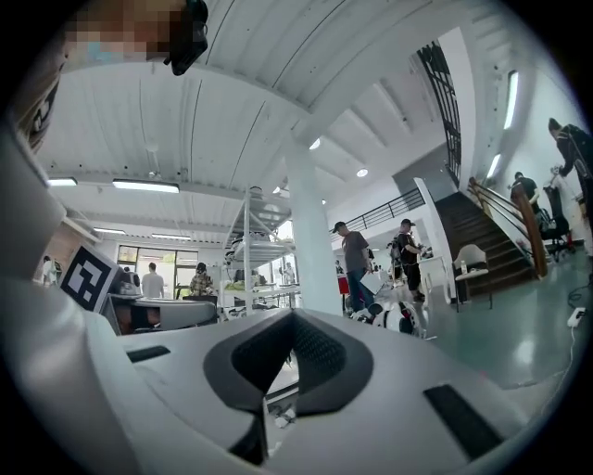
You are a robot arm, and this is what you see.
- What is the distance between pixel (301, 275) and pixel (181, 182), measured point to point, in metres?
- My estimate is 2.444 m.
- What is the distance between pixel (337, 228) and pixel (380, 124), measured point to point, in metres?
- My estimate is 4.823 m.
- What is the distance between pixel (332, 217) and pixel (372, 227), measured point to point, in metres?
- My estimate is 2.337 m.
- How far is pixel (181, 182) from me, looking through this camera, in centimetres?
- It's 187.3 cm away.
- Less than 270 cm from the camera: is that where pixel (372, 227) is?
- Nope.
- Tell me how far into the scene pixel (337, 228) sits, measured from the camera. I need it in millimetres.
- Estimated at 2102 mm.
